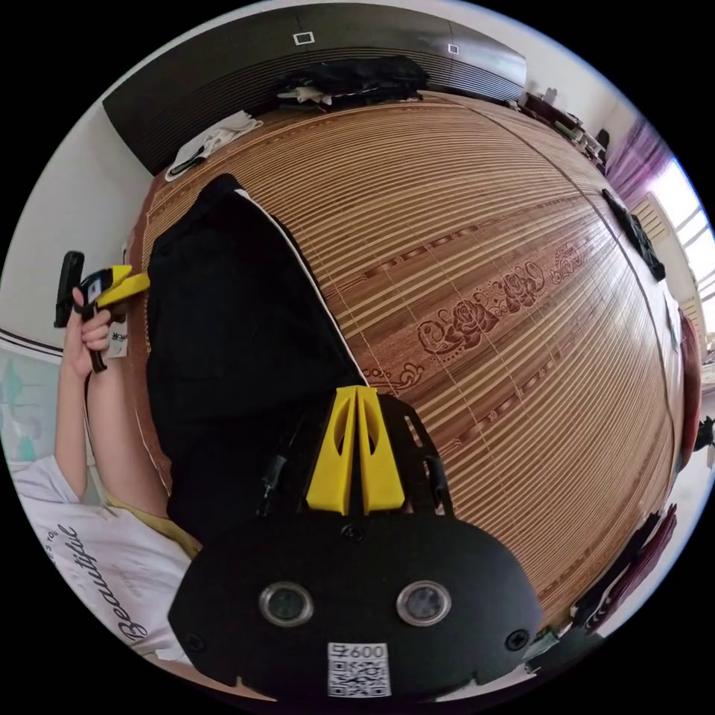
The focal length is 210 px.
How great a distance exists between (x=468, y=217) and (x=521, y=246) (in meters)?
0.11

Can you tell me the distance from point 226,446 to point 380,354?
0.853ft

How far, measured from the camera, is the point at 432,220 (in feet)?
0.96

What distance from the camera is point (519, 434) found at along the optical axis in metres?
0.25

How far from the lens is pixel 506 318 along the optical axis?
26.7 centimetres

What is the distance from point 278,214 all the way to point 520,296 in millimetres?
447

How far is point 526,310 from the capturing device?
265 mm

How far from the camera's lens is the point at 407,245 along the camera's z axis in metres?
0.29

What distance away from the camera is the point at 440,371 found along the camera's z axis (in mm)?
267

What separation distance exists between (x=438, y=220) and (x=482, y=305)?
16.9 centimetres

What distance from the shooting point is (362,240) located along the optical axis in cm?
29.7

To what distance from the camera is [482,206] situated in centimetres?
28.9

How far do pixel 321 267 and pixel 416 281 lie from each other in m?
0.14

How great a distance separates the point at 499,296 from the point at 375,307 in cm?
19.9

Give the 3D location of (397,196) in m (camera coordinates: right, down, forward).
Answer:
(0.072, -0.312, 0.303)

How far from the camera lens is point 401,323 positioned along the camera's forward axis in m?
0.28

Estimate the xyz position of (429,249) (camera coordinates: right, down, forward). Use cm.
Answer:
(11.2, -18.4, 28.7)

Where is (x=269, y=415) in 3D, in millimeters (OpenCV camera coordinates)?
(-118, 63, 261)
